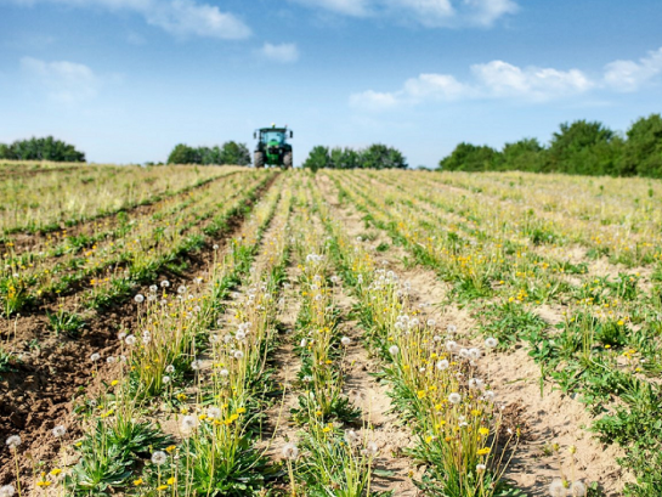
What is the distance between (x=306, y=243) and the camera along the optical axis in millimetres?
9620

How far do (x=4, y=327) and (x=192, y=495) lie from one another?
359 centimetres

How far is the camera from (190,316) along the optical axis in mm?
5021

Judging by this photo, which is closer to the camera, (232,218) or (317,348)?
(317,348)

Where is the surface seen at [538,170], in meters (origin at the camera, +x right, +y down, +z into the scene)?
(26.96, -10.09, 60.67)

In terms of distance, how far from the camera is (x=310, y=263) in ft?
26.7

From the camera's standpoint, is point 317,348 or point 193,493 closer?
point 193,493

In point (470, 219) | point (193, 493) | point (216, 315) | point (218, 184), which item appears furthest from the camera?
point (218, 184)

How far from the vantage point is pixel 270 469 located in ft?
10.5

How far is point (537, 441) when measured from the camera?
3.64 meters

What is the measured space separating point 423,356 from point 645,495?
6.01 ft

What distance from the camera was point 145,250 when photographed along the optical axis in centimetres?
911

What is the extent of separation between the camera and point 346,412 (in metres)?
3.94

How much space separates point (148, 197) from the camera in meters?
17.9

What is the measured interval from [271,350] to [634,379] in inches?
136

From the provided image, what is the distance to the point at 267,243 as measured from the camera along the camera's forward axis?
10.1 metres

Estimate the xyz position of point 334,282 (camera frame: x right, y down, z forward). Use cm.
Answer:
(6, 55, 754)

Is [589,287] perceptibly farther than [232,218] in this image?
No

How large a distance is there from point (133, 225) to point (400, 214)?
7.26 m

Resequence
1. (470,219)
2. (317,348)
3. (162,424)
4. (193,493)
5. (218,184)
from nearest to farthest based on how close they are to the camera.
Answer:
1. (193,493)
2. (162,424)
3. (317,348)
4. (470,219)
5. (218,184)

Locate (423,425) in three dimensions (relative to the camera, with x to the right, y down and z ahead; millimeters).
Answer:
(706, 1356, 3576)

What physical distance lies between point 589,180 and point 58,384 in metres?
29.6

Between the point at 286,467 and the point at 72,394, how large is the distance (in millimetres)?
2354
